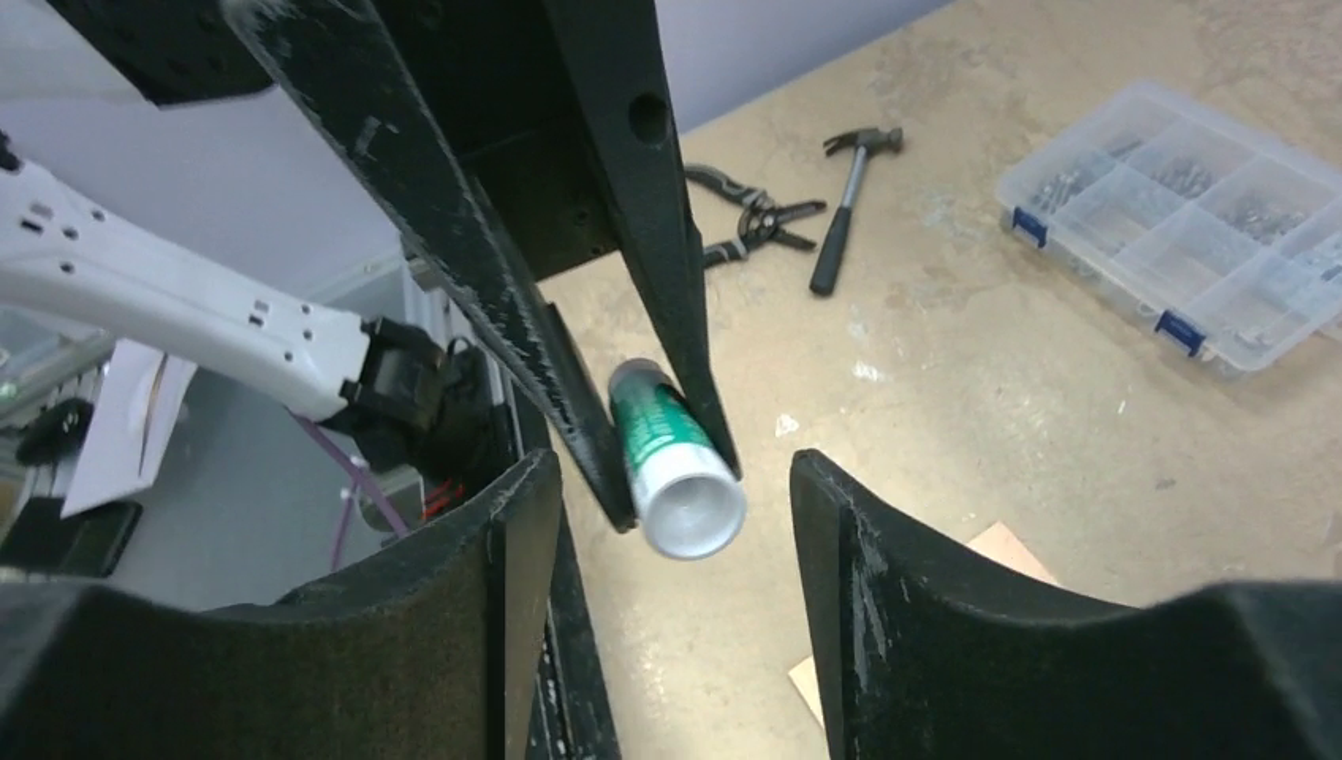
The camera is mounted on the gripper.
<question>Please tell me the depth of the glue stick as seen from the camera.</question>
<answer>128 mm</answer>
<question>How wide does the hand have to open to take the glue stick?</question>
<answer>18 mm</answer>
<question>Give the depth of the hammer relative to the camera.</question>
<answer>581 mm</answer>
